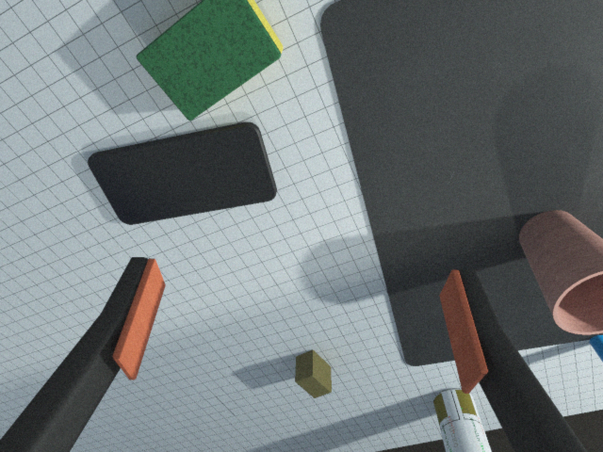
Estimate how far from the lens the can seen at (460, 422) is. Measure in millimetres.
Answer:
510
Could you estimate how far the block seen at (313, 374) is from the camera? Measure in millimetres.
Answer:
483
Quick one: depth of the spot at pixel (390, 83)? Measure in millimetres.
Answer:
316
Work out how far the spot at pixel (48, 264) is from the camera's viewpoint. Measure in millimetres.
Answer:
441
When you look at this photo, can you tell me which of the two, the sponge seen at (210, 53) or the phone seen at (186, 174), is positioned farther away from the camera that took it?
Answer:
phone
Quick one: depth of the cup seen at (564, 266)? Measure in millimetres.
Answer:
322
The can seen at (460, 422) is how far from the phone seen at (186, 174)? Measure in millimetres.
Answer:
449
